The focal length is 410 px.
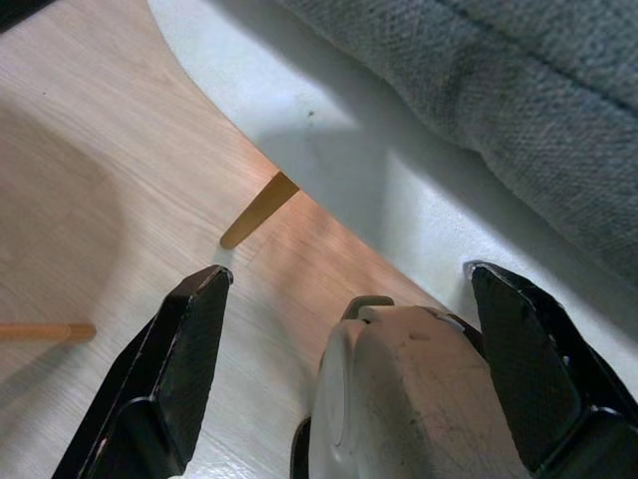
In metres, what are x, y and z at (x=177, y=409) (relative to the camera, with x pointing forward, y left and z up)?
(0.074, 0.026, -0.031)

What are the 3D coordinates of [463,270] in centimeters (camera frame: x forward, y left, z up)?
(11.1, -3.9, -0.9)

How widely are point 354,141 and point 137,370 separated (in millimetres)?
81

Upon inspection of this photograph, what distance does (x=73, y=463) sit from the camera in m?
0.060

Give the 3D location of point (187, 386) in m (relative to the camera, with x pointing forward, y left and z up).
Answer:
(0.078, 0.026, -0.029)

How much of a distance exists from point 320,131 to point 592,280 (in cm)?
8.3

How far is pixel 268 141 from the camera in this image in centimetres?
13.6

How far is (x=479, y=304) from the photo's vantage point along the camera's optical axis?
105 millimetres

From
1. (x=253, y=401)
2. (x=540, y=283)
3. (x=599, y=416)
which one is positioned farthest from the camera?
(x=253, y=401)

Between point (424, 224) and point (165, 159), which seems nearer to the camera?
point (424, 224)

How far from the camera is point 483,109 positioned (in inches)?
3.08

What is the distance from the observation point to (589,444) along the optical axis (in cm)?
6.6

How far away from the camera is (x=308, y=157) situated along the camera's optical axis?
5.08 inches

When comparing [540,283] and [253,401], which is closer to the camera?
[540,283]

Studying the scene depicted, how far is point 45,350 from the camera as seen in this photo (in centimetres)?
48.3

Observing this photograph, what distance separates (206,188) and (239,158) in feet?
0.225

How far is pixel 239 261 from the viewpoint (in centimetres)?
56.6

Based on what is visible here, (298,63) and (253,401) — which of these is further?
(253,401)

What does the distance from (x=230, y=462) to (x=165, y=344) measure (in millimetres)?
486

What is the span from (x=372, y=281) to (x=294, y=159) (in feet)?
1.517

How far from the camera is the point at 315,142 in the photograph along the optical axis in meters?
0.127

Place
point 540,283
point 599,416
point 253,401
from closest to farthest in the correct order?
point 599,416
point 540,283
point 253,401

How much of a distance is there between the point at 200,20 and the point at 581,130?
12.6 cm
